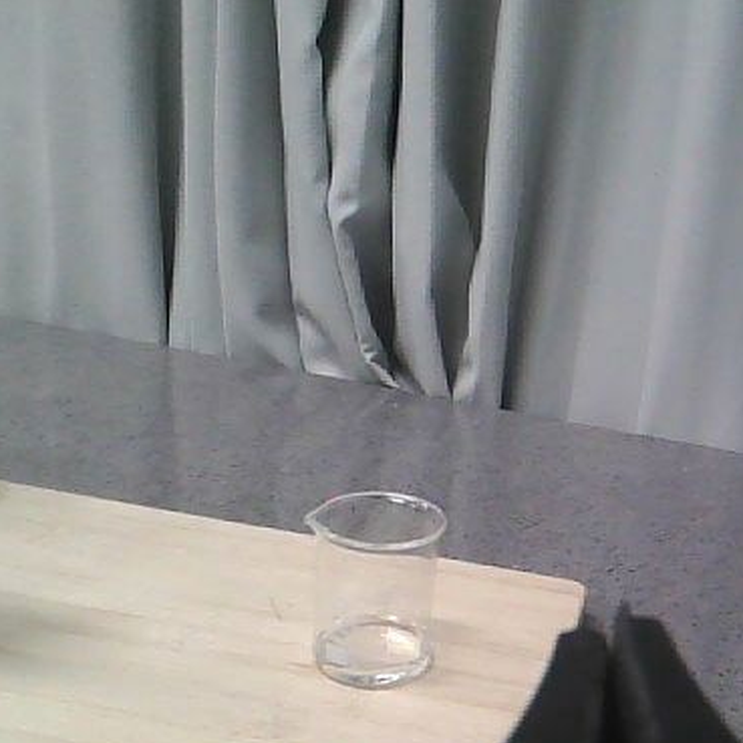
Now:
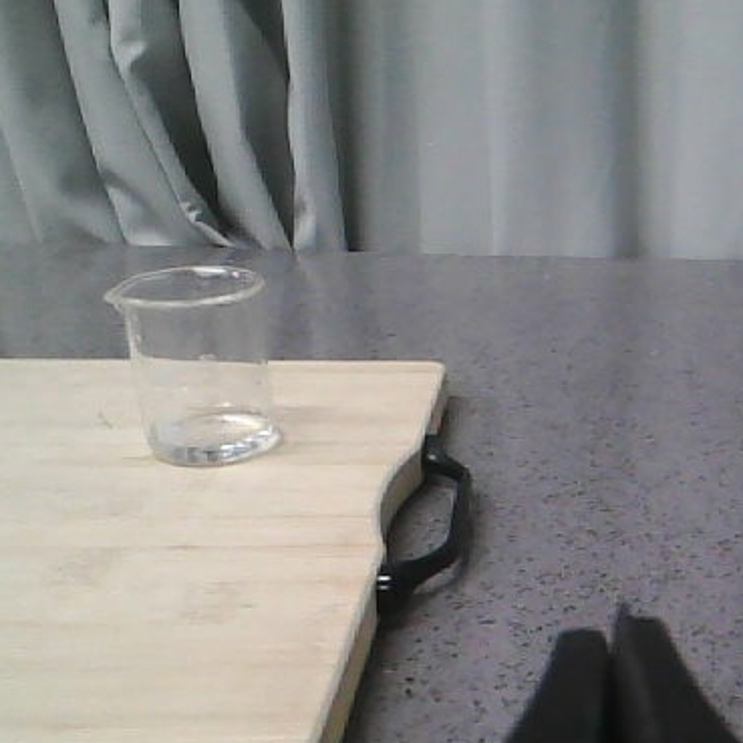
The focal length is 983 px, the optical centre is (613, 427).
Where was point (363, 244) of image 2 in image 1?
[516, 402]
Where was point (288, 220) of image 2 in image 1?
[453, 370]
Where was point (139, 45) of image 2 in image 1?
[353, 205]
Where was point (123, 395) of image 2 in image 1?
[294, 578]
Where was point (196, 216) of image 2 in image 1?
[371, 357]
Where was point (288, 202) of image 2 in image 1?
[456, 354]
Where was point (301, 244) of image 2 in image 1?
[460, 396]
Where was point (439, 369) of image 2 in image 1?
[581, 591]
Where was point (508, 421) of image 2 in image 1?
hidden
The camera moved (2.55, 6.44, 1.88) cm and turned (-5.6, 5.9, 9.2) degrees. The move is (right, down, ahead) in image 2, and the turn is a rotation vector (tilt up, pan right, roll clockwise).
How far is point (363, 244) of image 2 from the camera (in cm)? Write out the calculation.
Same point in image 1: (516, 402)
Lens distortion: small
With the camera's turn undone = (516, 402) rotated by (5.6, -5.9, -9.2) degrees = (401, 329)
Parallax in y = 329 - 244 = 85 px
Pixels from centre = 329 - 427 = -98 px
Depth = (focal length · move down - pixels from centre · move ahead) / parallax = (983 · 6.44 - (-98) · 1.88) / 85 = (6330.52 - (-184.24)) / 85 = 6514.76 / 85 = 76.6 cm
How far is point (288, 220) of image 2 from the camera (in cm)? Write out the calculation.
Same point in image 1: (453, 370)
Lens distortion: small
With the camera's turn undone = (453, 370) rotated by (5.6, -5.9, -9.2) degrees = (330, 306)
Parallax in y = 306 - 220 = 86 px
Pixels from centre = 306 - 427 = -121 px
Depth = (focal length · move down - pixels from centre · move ahead) / parallax = (983 · 6.44 - (-121) · 1.88) / 86 = (6330.52 - (-227.48)) / 86 = 6558 / 86 = 76.3 cm
